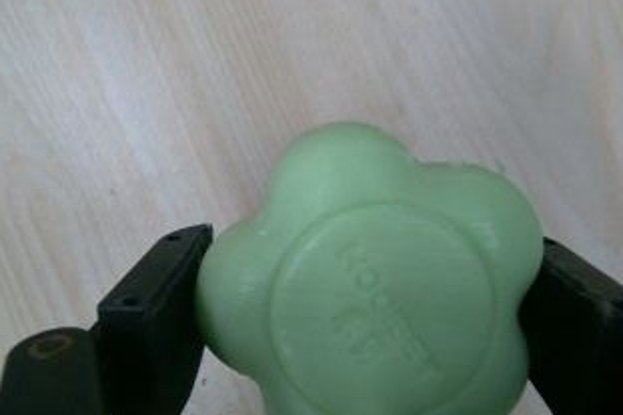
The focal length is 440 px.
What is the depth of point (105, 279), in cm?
14.2
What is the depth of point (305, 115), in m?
0.141
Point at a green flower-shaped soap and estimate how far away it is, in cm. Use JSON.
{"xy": [365, 285], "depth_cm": 6.8}
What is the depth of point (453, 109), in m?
0.141
